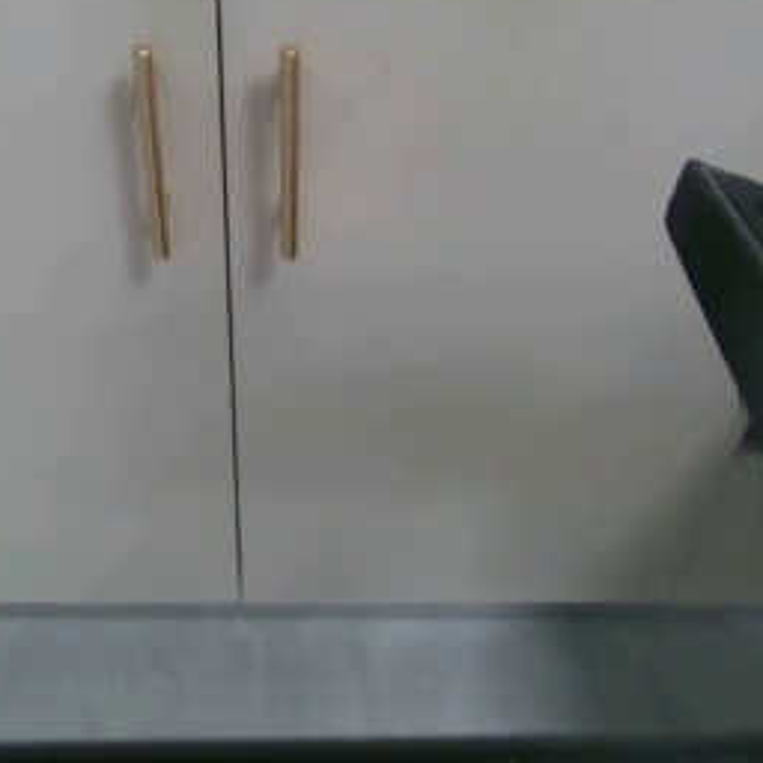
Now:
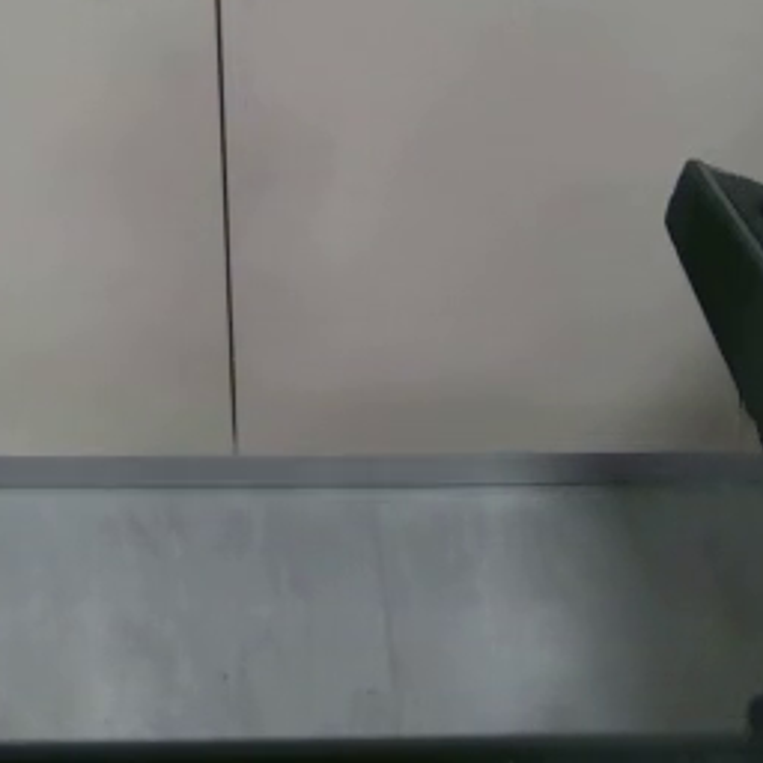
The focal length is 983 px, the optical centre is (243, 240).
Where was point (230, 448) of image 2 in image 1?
[235, 595]
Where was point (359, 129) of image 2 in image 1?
[344, 381]
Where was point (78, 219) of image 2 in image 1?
[111, 439]
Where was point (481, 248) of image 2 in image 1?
[447, 461]
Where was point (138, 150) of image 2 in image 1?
[162, 394]
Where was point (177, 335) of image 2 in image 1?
[192, 519]
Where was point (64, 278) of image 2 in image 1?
[97, 480]
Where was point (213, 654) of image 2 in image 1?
out of view
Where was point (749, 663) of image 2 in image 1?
out of view
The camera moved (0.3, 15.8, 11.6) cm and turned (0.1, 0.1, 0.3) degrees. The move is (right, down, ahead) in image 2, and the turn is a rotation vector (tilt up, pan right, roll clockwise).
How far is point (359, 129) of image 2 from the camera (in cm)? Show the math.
Same point in image 1: (344, 381)
Lens distortion: small
Without the rotation = (344, 381) rotated by (-0.1, -0.1, -0.3) degrees = (343, 382)
Parallax in y = 382 - 129 = 253 px
Pixels from centre = 382 - 240 = 142 px
Depth = (focal length * move down - pixels from centre * move ahead) / parallax = (983 * 15.8 - 142 * 11.6) / 253 = (15531.4 - 1647.2) / 253 = 13884.2 / 253 = 54.9 cm
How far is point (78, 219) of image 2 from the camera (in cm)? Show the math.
Same point in image 1: (111, 439)
Lens distortion: small
Without the rotation = (111, 439) rotated by (-0.1, -0.1, -0.3) degrees = (110, 442)
Parallax in y = 442 - 219 = 223 px
Pixels from centre = 442 - 240 = 202 px
Depth = (focal length * move down - pixels from centre * move ahead) / parallax = (983 * 15.8 - 202 * 11.6) / 223 = (15531.4 - 2343.2) / 223 = 13188.2 / 223 = 59.1 cm
